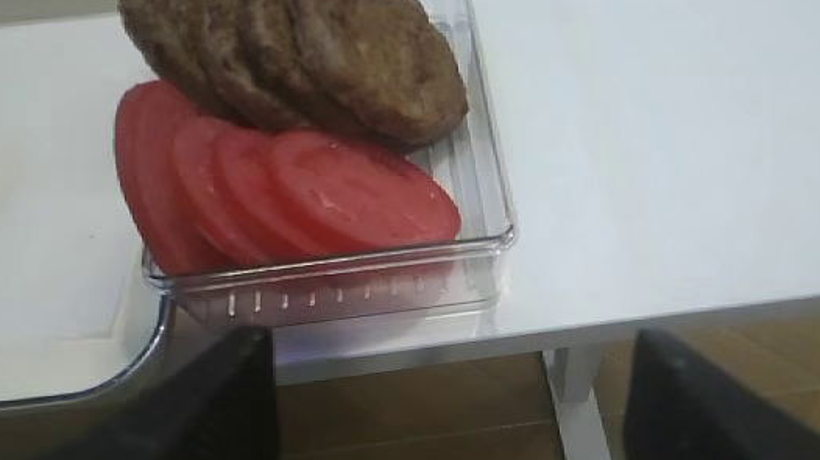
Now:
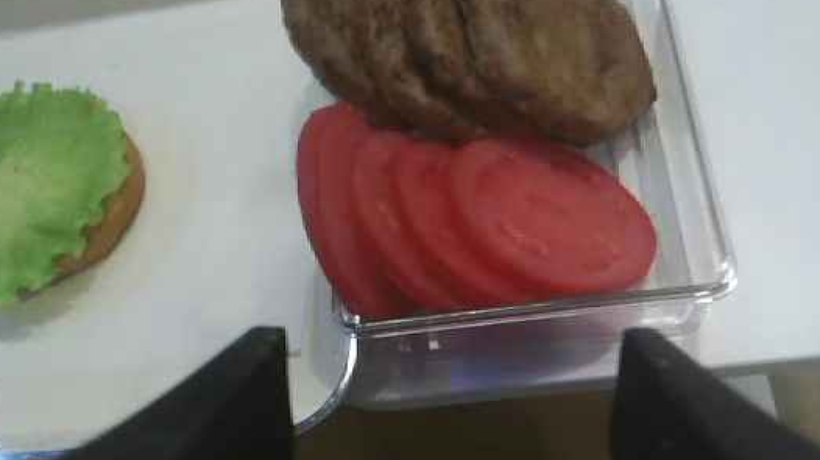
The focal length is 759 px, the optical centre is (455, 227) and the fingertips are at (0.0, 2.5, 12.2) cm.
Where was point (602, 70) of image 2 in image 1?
[419, 81]
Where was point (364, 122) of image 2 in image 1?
[192, 107]
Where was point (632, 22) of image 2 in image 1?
[449, 50]
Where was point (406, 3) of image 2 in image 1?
[240, 8]
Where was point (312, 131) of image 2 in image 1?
[134, 99]
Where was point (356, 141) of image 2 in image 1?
[181, 117]
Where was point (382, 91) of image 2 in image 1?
[213, 80]
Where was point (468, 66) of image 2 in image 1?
[294, 60]
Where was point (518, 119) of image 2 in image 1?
[340, 113]
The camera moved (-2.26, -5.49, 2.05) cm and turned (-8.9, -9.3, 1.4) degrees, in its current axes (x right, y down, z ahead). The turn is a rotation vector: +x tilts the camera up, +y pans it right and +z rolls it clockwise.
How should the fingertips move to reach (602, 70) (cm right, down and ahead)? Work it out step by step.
Match in image 1: (419, 81)
Lens distortion: small
With the camera's turn undone = (419, 81) rotated by (8.9, 9.3, -1.4) degrees = (539, -48)
Parallax in y = -48 − 70 = -118 px
Pixels from centre = -48 − 227 = -275 px
Depth = (focal length × move down − pixels from centre × move ahead) ÷ parallax = (759 × (-5.49) − (-275) × 2.05) ÷ (-118) = (-4166.91 − (-563.75)) ÷ (-118) = -3603.16 ÷ (-118) = 30.5 cm
Right of the camera = (x − centre x) × depth ÷ focal length = (602 − 455) × 30.5 ÷ 759 = 5.9 cm
Down from the camera = (y − centre y) × depth ÷ focal length = (70 − 227) × 30.5 ÷ 759 = -6.3 cm
From the fingertips = (right, down, depth) − fingertips = (5.9, -6.3, 30.5) − (0.0, 2.5, 12.2) = (5.9, -8.8, 18.3) cm
Between the fingers? no
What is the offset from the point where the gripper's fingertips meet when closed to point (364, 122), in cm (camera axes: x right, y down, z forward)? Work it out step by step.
Match in image 1: (192, 107)
Lens distortion: small
With the camera's turn undone = (192, 107) rotated by (8.9, 9.3, -1.4) degrees = (313, -5)
Parallax in y = -5 − 122 = -127 px
Pixels from centre = -5 − 227 = -232 px
Depth = (focal length × move down − pixels from centre × move ahead) ÷ parallax = (759 × (-5.49) − (-232) × 2.05) ÷ (-127) = (-4166.91 − (-475.6)) ÷ (-127) = -3691.31 ÷ (-127) = 29.1 cm
Right of the camera = (x − centre x) × depth ÷ focal length = (364 − 455) × 29.1 ÷ 759 = -3.5 cm
Down from the camera = (y − centre y) × depth ÷ focal length = (122 − 227) × 29.1 ÷ 759 = -4.0 cm
From the fingertips = (right, down, depth) − fingertips = (-3.5, -4.0, 29.1) − (0.0, 2.5, 12.2) = (-3.5, -6.5, 16.9) cm
Between the fingers? no
